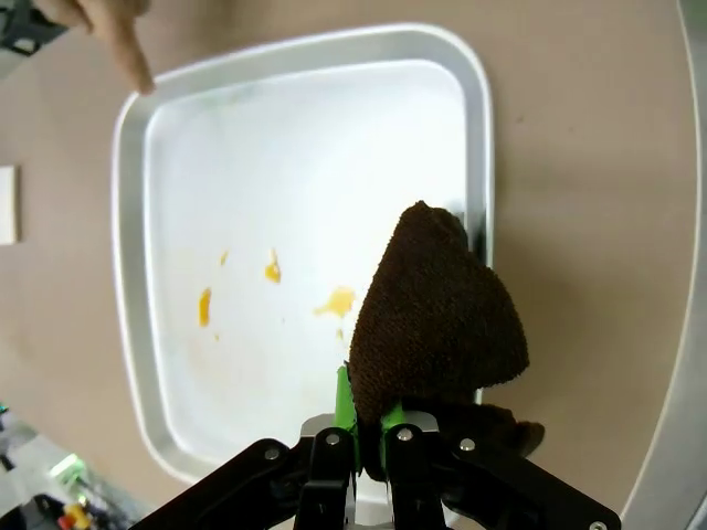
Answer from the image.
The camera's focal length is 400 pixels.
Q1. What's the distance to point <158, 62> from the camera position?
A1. About 0.300 meters.

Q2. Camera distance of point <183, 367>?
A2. About 0.332 meters.

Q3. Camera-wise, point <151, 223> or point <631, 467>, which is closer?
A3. Point <631, 467>.

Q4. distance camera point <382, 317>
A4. About 0.125 meters.

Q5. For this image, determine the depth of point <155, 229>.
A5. About 0.320 meters.

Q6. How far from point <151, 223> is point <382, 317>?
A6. About 0.274 meters.

